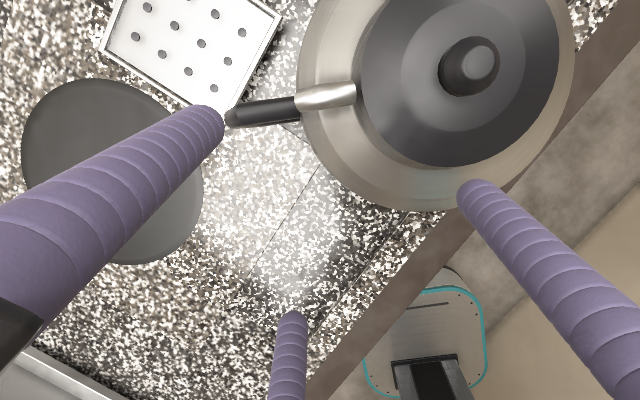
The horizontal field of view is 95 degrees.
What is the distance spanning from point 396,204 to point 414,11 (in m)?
0.12

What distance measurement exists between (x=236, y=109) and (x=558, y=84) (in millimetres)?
204

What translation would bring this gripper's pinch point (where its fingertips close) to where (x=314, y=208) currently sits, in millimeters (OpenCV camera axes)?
(-10, 2, 263)

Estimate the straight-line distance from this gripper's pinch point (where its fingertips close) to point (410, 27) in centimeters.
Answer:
10.4

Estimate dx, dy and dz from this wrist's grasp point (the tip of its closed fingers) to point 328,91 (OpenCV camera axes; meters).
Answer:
(0.002, -0.070, 0.023)

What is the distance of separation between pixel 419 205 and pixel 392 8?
12.7 cm

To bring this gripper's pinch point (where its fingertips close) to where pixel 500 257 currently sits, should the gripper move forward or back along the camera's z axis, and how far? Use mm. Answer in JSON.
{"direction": "back", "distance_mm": 43}

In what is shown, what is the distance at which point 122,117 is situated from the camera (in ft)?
1.26

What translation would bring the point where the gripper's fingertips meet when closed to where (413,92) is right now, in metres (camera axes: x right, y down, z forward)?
(0.046, -0.065, 0.012)

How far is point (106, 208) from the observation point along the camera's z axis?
5.1 cm

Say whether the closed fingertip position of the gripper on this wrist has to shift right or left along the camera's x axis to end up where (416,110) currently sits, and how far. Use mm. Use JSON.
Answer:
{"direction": "right", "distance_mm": 48}

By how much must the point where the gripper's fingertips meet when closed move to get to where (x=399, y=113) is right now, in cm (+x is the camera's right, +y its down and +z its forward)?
(4.0, -5.6, 1.7)

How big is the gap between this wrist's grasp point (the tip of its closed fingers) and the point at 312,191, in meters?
0.26

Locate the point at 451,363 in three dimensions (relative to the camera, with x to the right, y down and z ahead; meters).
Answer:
(0.515, 0.640, 1.159)

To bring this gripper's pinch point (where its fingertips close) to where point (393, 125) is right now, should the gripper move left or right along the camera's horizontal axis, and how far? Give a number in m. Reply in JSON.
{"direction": "right", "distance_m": 0.038}

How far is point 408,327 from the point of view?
1.17 m

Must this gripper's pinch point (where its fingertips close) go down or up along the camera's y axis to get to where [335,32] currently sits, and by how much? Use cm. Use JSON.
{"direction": "up", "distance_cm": 11.4}

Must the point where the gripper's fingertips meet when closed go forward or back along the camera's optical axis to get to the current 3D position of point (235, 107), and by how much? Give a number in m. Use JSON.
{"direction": "forward", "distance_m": 0.064}

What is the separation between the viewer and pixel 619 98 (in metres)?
1.14

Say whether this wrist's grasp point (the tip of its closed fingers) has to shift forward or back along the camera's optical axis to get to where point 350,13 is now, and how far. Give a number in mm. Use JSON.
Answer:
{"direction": "forward", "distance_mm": 37}
